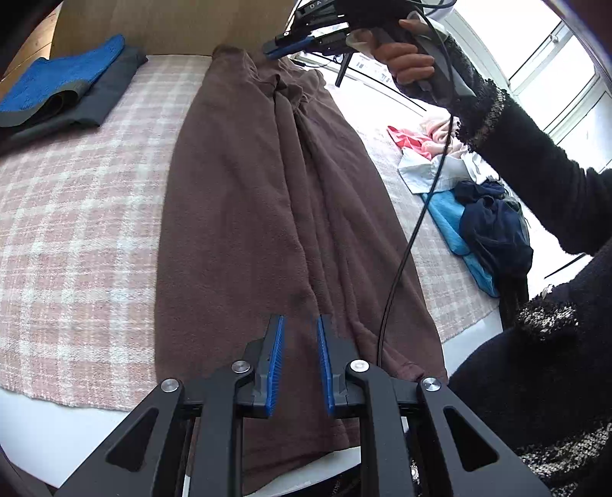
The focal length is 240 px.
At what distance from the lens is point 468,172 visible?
335mm

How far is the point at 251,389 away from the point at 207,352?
0.06 metres

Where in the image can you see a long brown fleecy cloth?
(249, 191)

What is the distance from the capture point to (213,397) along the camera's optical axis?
0.197 ft

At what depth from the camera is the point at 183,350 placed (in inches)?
4.21

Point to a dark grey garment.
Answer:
(111, 88)

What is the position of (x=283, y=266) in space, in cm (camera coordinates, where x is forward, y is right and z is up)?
(14.8, -1.1, -0.5)

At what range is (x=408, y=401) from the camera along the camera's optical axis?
0.06 metres

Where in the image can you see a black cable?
(410, 246)

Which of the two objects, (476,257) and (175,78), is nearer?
(175,78)

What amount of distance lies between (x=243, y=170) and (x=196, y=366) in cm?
13.8

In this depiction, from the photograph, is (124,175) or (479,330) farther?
(479,330)

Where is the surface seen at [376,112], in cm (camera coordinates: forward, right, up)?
(43.6, 17.0, 32.5)

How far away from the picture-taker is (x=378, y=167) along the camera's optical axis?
30.9 centimetres

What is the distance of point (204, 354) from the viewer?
11.0 cm

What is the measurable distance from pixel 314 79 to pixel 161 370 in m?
0.44

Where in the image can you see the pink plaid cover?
(77, 214)

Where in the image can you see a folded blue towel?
(65, 80)

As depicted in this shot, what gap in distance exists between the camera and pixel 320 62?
0.47 meters

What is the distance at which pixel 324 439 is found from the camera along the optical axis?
0.11 m

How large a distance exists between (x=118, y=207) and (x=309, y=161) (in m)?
0.18

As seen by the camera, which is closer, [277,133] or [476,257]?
[277,133]
